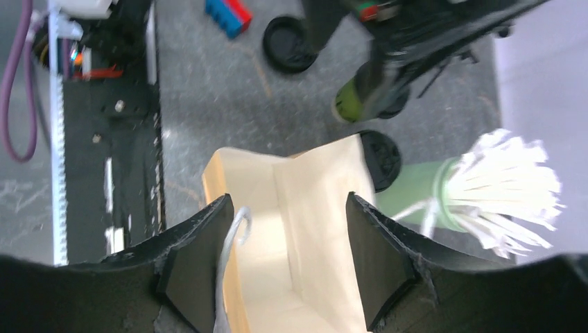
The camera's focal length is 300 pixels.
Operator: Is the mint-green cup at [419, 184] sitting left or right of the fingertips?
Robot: Right
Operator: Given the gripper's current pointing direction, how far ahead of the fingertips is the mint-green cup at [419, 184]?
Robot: 18.0 cm
